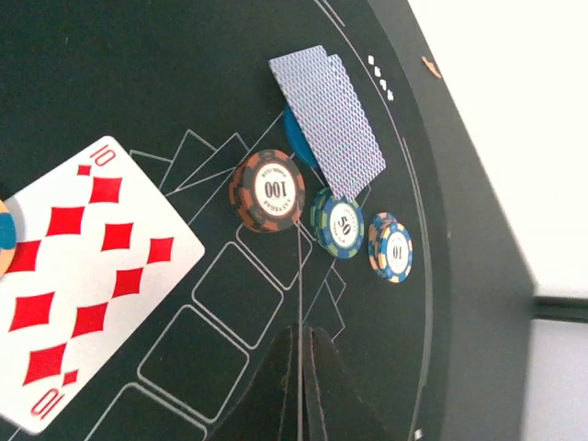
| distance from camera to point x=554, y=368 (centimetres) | 53.1 |
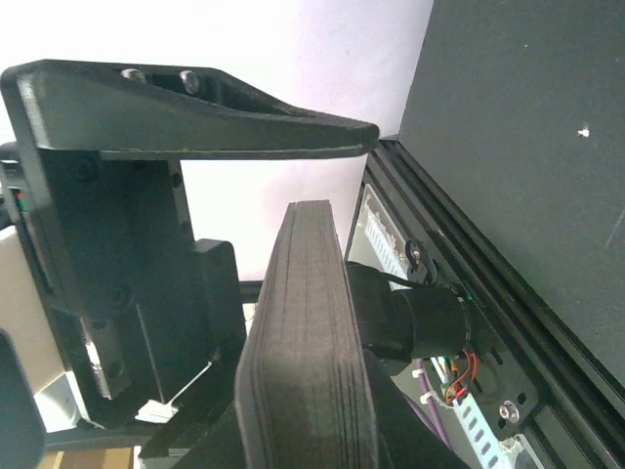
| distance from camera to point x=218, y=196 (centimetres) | 59.7 |
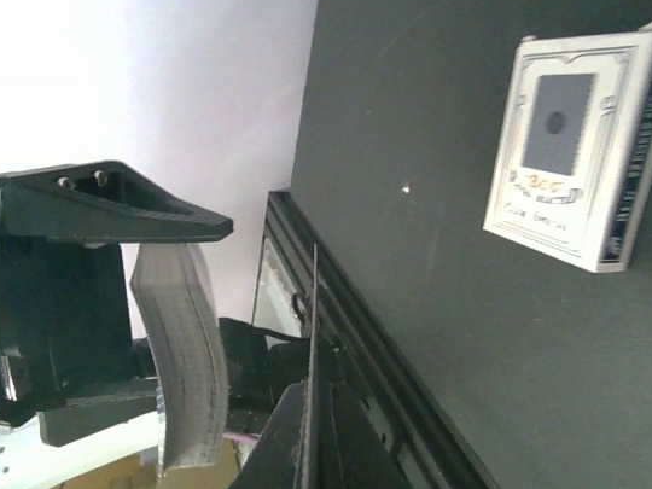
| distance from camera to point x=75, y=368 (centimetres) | 18.9 |
